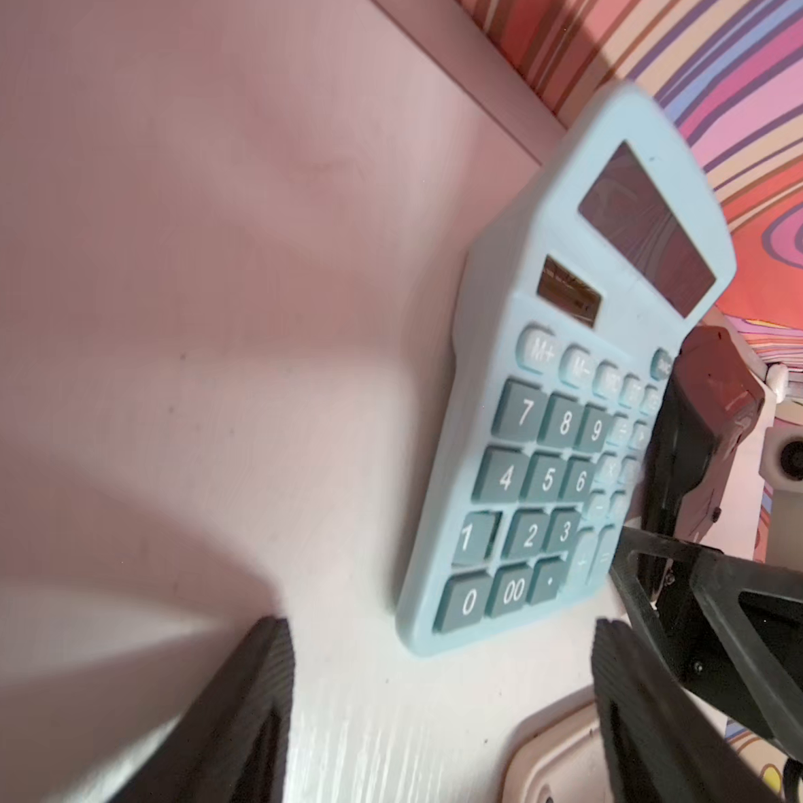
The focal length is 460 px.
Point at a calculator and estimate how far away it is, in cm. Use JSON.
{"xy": [601, 266], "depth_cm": 12.2}
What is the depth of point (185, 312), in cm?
8.0
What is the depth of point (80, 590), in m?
0.07
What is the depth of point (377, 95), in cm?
10.5
